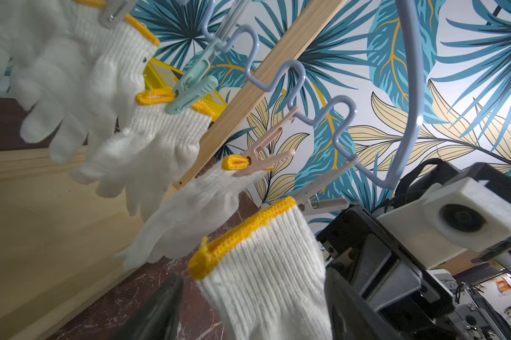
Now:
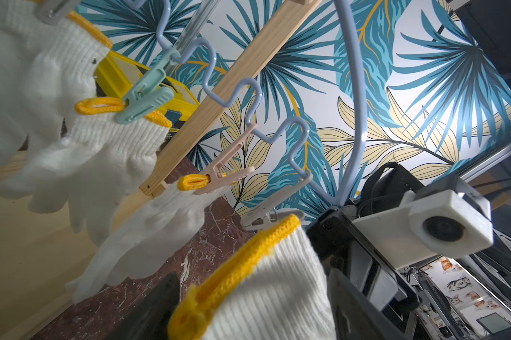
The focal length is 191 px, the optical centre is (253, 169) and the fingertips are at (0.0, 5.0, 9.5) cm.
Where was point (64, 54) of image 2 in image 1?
[120, 55]
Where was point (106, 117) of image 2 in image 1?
[159, 107]
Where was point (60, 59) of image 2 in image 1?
[116, 60]
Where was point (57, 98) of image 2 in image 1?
[113, 97]
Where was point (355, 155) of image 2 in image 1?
[405, 147]
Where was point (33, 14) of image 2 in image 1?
[97, 20]
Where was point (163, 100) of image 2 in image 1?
[208, 89]
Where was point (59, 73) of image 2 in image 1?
[115, 73]
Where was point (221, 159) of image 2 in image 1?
[261, 142]
